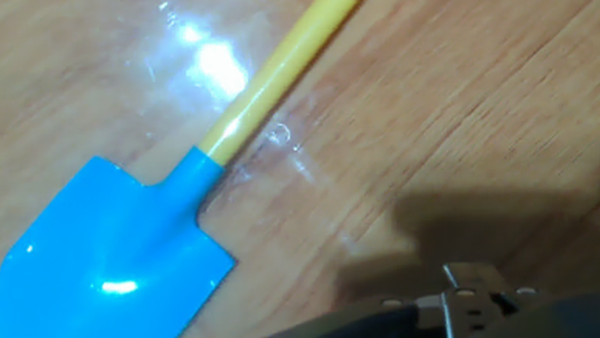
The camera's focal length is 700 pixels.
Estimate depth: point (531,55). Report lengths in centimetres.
The camera is 40.3 centimetres from point (531,55).
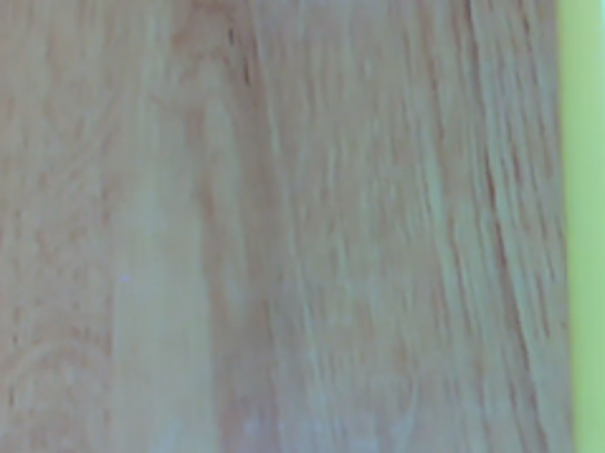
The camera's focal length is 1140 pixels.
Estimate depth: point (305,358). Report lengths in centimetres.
The camera is 28.7 centimetres from point (305,358).
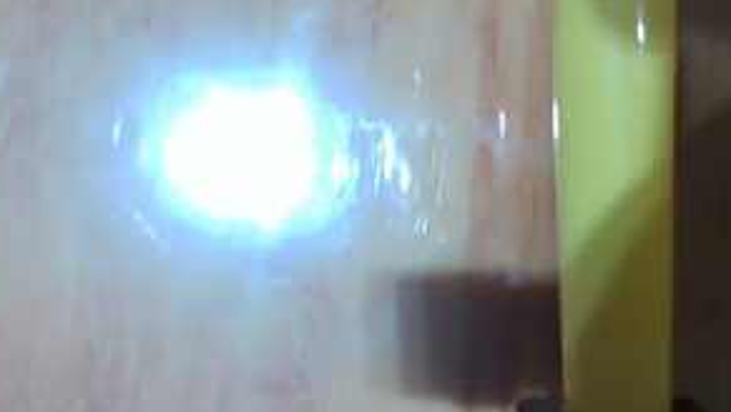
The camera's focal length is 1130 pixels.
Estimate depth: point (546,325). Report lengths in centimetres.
The camera is 26.5 centimetres from point (546,325).
